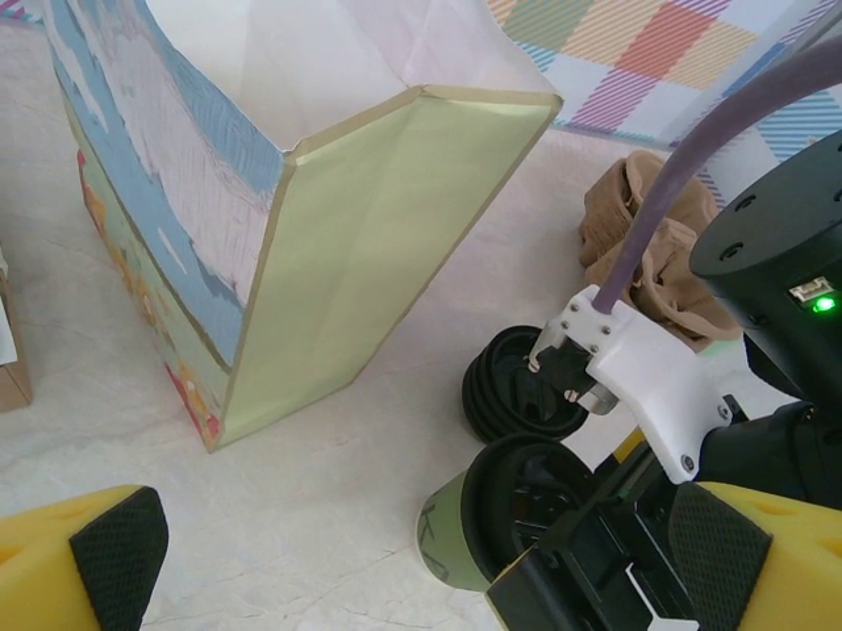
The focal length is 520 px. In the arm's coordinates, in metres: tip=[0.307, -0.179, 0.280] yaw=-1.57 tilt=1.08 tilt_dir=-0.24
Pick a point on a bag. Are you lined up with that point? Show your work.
Bag: pixel (291, 158)
Going straight down, the gripper lands at: (230, 605)
Error right in the image ≈ -0.033 m (measured parallel to the ground, though from here the point appears right of the landing spot)
Error up in the image ≈ 0.070 m
Image right, in the arm's axes = (cos(yaw), sin(yaw)) = (cos(-1.57), sin(-1.57)) = (0.001, -1.000)
Image up, in the arm's axes = (-sin(yaw), cos(yaw)) = (1.000, 0.001)
Move = error right · image right + error up · image up = -0.033 · (0.001, -1.000) + 0.070 · (1.000, 0.001) = (0.070, 0.033) m
Goal = tip + move = (0.307, -0.179) + (0.070, 0.033) = (0.377, -0.146) m
Distance to move = √(0.070² + 0.033²) = 0.077 m
Lined up (within 0.02 m)? 0.077 ≥ 0.02, so no
